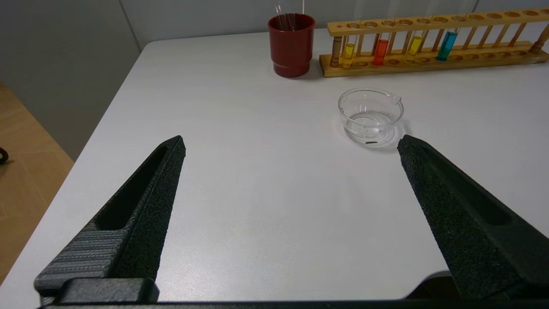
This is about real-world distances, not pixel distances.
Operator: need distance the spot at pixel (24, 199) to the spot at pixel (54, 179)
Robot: approx. 5.6 in
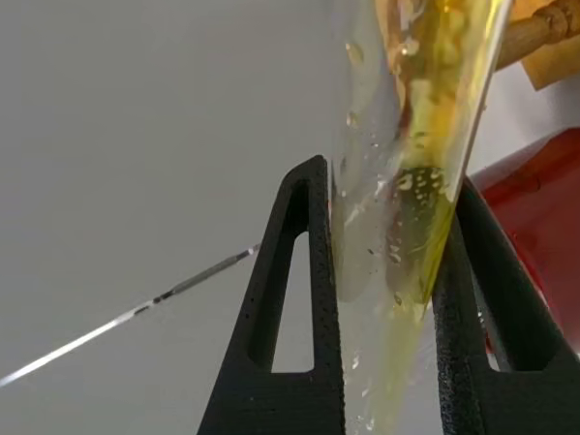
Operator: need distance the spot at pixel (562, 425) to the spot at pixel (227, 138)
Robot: approx. 14.2 in
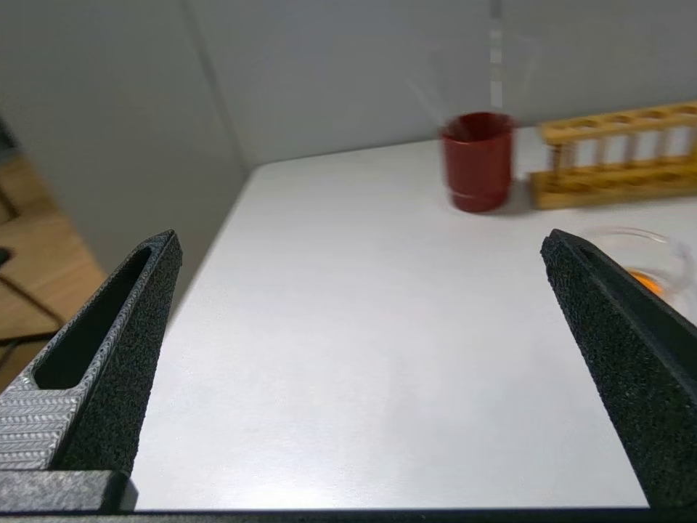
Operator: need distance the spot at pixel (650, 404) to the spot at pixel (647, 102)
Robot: approx. 28.1 in
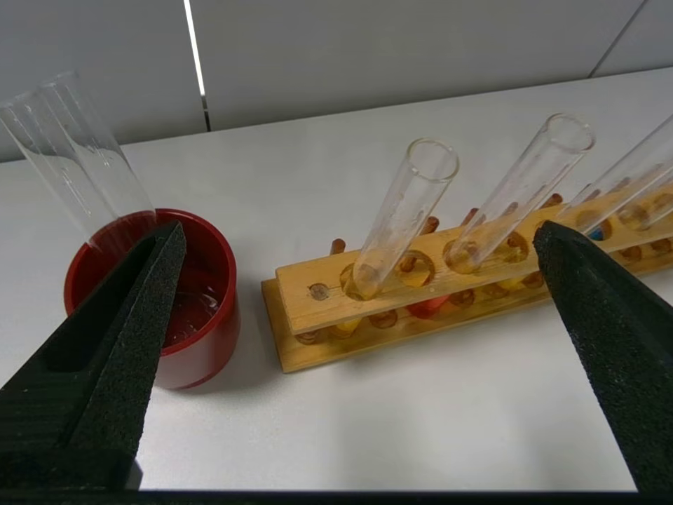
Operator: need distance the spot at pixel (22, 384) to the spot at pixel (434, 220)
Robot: approx. 9.5 in
